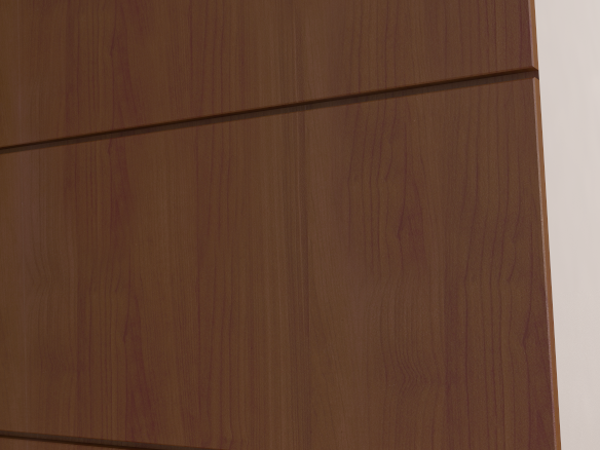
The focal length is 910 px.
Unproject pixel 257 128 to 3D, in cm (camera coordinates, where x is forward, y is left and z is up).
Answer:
(106, 5, 11)

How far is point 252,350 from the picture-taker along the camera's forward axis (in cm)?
106

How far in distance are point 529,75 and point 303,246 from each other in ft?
0.98

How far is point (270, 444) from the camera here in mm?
1046

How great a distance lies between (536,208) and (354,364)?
25cm

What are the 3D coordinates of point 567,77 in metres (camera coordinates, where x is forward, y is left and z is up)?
(1.06, -0.30, 0.17)

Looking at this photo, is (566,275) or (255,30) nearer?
(566,275)

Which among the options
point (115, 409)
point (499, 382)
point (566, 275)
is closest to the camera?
point (499, 382)

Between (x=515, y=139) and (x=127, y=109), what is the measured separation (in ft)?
1.63

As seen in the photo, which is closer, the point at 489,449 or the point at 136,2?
the point at 489,449

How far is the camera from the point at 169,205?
112 cm

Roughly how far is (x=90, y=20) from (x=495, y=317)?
0.65 m

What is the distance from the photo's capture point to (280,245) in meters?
1.05

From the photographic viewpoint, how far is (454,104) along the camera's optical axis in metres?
0.96

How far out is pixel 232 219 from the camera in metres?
1.08

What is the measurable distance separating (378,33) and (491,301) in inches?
12.2

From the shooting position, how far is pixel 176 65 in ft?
3.68

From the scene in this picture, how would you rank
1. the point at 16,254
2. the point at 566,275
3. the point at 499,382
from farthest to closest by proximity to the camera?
the point at 16,254 > the point at 566,275 > the point at 499,382

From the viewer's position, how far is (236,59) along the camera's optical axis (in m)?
1.08

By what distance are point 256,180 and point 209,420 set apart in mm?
293

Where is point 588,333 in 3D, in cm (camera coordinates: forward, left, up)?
(106, -32, -12)

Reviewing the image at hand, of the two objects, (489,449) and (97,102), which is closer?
(489,449)

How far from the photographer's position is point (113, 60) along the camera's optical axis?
1.17 meters
